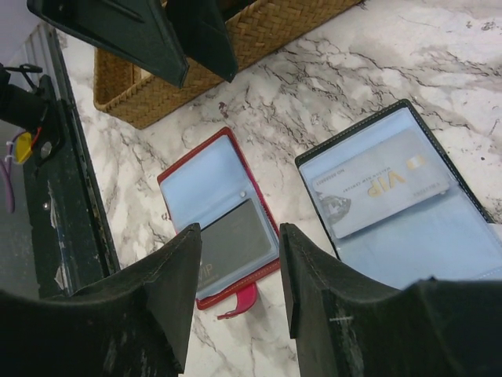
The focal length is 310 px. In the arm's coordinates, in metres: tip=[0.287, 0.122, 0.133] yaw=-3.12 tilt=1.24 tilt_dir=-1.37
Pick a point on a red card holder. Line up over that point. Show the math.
Red card holder: pixel (245, 288)
Where the gripper would land: (315, 256)
Error right in the picture ≈ -0.066 m
Error up in the picture ≈ -0.024 m
Picture right, in the arm's axes = (cos(yaw), sin(yaw)) = (cos(-3.12), sin(-3.12)) = (-1.000, -0.022)
Picture up, in the arm's axes = (-sin(yaw), cos(yaw)) = (0.022, -1.000)
Move = error right × picture right + error up × picture up = -0.066 × (-1.000, -0.022) + (-0.024) × (0.022, -1.000) = (0.065, 0.025) m
Goal = tip + move = (0.287, 0.122) + (0.065, 0.025) = (0.352, 0.147) m
Distance to move = √(0.065² + 0.025²) = 0.070 m
Already lined up (within 0.02 m)? 0.070 ≥ 0.02, so no
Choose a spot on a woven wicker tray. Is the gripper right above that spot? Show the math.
Woven wicker tray: pixel (136, 97)
Where the gripper would land: (315, 256)
Error right in the picture ≈ -0.178 m
Error up in the picture ≈ 0.182 m
Picture right, in the arm's axes = (cos(yaw), sin(yaw)) = (cos(-3.12), sin(-3.12)) = (-1.000, -0.022)
Picture up, in the arm's axes = (-sin(yaw), cos(yaw)) = (0.022, -1.000)
Move = error right × picture right + error up × picture up = -0.178 × (-1.000, -0.022) + 0.182 × (0.022, -1.000) = (0.182, -0.178) m
Goal = tip + move = (0.287, 0.122) + (0.182, -0.178) = (0.469, -0.056) m
Distance to move = √(0.182² + (-0.178)²) = 0.255 m
Lined up (within 0.02 m)? 0.255 ≥ 0.02, so no
